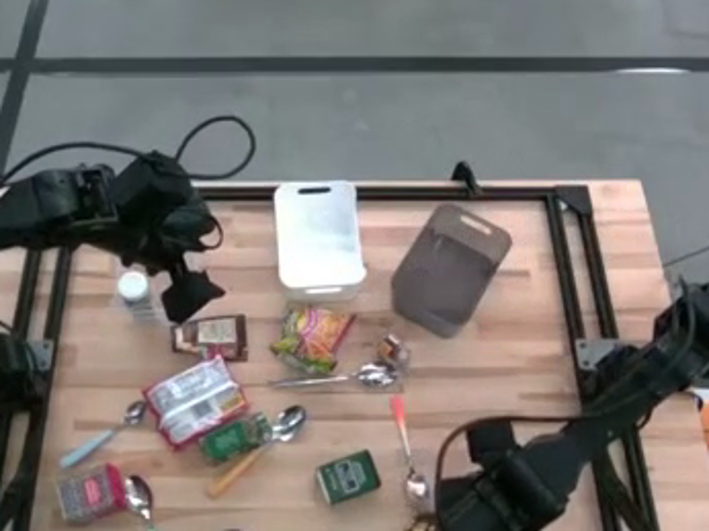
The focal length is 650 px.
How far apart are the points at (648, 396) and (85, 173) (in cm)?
61.7
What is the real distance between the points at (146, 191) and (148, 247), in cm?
9.1
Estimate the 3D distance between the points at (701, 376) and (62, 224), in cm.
63.6
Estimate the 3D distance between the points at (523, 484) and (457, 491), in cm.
16.4
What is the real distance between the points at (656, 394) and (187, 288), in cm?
50.4
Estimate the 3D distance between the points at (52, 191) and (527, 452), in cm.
55.1
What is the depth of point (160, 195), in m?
0.690
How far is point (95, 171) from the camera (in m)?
0.707
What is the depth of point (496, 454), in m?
0.849
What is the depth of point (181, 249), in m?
0.780
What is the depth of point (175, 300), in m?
0.770
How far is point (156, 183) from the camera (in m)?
0.683
